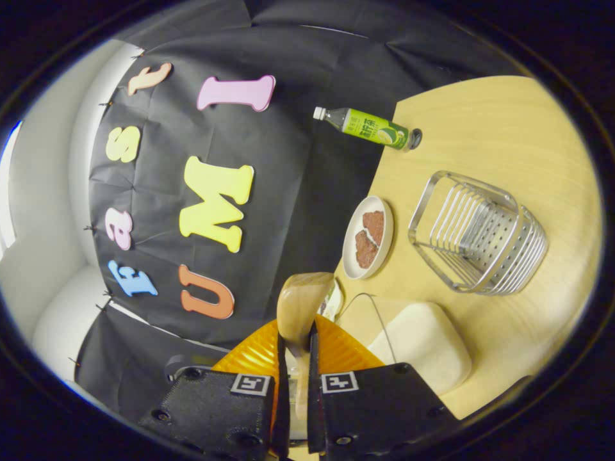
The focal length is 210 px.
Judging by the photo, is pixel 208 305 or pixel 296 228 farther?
pixel 208 305

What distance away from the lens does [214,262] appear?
79.3cm

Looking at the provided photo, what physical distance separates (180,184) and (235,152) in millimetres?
288

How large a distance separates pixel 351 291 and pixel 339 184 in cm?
38.6

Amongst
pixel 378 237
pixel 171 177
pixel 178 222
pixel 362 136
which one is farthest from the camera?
pixel 178 222

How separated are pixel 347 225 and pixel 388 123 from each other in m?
0.431

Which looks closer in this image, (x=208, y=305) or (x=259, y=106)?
(x=259, y=106)

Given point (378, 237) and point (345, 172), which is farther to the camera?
point (345, 172)

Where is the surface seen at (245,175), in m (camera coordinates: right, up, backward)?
(-0.216, 0.221, -0.665)

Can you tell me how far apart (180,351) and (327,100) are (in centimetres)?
157.0

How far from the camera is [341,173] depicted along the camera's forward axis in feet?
2.115

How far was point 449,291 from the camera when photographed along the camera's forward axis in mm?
227

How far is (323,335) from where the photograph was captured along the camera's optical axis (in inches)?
4.23

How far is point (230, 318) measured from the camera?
843mm

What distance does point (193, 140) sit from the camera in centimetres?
62.1

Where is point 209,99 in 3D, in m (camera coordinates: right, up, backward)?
(-0.349, 0.554, -0.537)

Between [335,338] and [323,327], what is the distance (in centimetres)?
1.6

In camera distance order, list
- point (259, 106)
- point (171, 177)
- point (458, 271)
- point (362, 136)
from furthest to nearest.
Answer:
point (171, 177)
point (259, 106)
point (362, 136)
point (458, 271)

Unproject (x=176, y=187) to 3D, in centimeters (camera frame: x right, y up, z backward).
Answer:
(-53.7, 20.5, -70.1)

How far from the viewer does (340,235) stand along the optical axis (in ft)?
2.383

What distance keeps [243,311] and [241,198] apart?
57.9cm

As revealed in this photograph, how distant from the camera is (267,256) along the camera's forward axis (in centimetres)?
77.6

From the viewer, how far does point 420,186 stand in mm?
364
